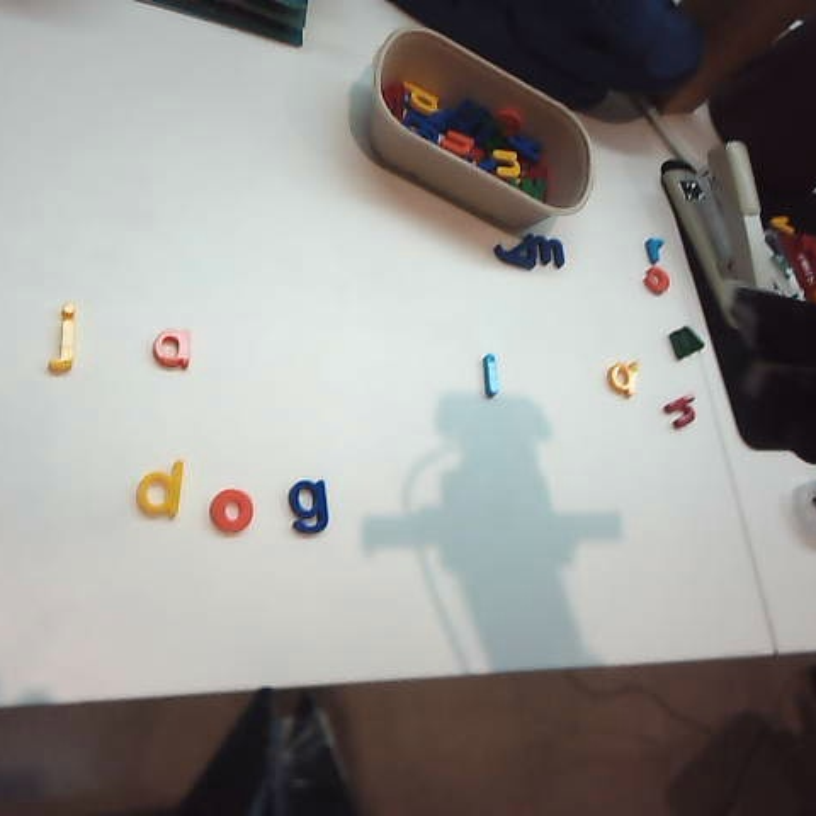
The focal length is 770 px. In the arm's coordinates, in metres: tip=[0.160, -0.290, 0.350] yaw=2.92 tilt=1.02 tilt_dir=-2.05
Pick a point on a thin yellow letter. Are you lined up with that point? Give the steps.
Thin yellow letter: pixel (65, 339)
Where the gripper would land if lowered straight down: (20, 781)
Gap right in the picture ~ -0.040 m, ignoring height (the point only appears right of the landing spot because of the viewpoint)
Gap up in the picture ~ 0.221 m
Picture right, in the arm's axes = (cos(yaw), sin(yaw)) = (cos(2.92), sin(2.92)) = (-0.976, 0.220)
Picture up, in the arm's axes = (-sin(yaw), cos(yaw)) = (-0.220, -0.976)
Move = gap right * picture right + gap up * picture up = -0.040 * (-0.976, 0.220) + 0.221 * (-0.220, -0.976) = (-0.010, -0.224) m
Goal = tip + move = (0.160, -0.290) + (-0.010, -0.224) = (0.150, -0.514) m
Length of the move = sqrt((-0.010)**2 + (-0.224)**2) = 0.224 m
Lined up (within 0.02 m)? 0.224 >= 0.02, so no
